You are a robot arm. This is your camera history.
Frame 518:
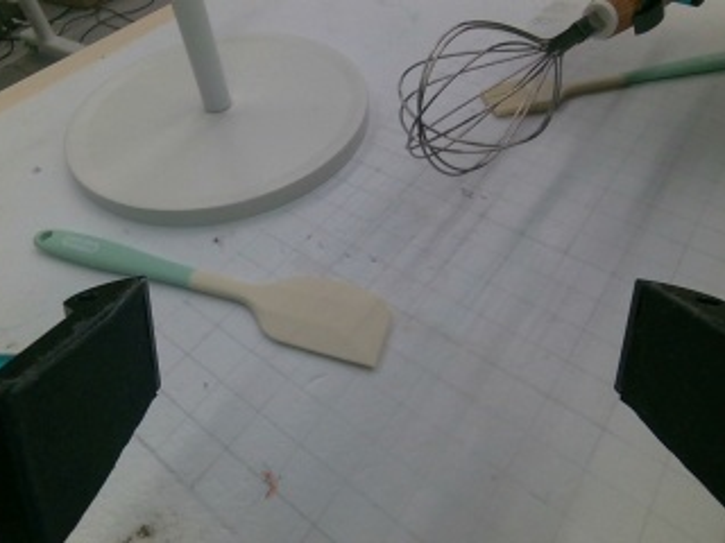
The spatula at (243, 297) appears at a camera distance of 24.1 centimeters.
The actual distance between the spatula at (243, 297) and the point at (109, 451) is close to 17.0 centimeters.
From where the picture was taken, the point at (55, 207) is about 29.5 centimeters away.
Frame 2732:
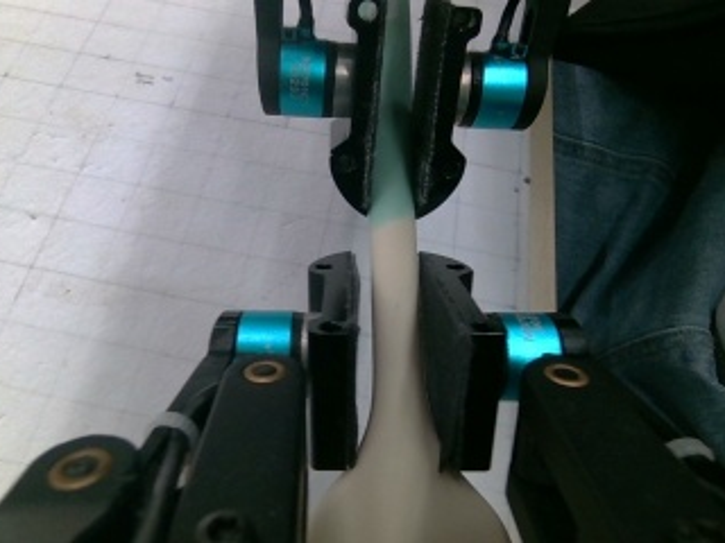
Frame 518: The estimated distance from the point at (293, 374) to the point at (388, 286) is 6.6 centimeters.
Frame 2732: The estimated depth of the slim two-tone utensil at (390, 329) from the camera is 8.8 centimeters.
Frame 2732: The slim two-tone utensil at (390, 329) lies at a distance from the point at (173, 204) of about 11.9 centimeters.
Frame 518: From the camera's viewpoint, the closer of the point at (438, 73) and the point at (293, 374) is the point at (293, 374).
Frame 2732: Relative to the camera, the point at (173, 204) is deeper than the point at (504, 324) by 9.8 centimeters.
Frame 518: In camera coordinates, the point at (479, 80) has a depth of 36.1 centimeters.
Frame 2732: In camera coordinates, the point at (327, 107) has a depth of 9.8 centimeters.
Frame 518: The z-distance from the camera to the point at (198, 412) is 21.0 centimeters.
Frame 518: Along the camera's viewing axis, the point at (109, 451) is 7.4 centimeters out.
